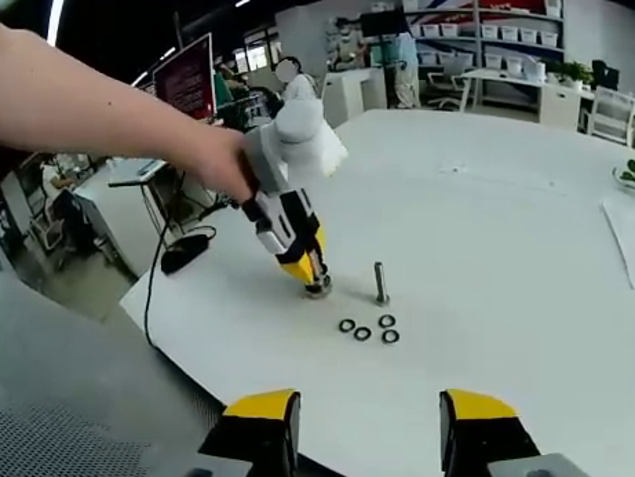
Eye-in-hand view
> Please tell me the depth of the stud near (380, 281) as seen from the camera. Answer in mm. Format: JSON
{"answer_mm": 322}
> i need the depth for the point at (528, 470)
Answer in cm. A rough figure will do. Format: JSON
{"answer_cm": 4}
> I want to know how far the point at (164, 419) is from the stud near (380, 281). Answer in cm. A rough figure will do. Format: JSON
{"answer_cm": 33}
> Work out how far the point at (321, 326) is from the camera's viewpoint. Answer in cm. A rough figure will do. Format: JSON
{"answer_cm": 33}
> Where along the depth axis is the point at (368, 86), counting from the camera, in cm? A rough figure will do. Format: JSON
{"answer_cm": 371}
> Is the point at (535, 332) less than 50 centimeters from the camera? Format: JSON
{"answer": true}
